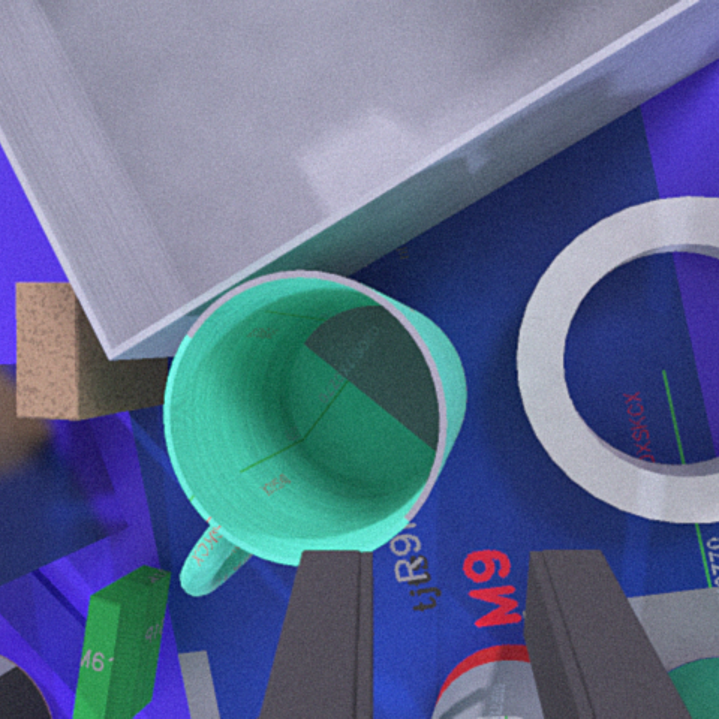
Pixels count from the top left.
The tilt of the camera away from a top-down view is 14 deg.
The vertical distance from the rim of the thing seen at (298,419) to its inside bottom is 4 inches.
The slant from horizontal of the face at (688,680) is 90 deg.
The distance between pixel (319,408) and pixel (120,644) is 5 inches.
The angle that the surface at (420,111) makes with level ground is 0 deg.
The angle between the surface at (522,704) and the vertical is 0 deg.
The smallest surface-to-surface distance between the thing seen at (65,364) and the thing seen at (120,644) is 3 inches.
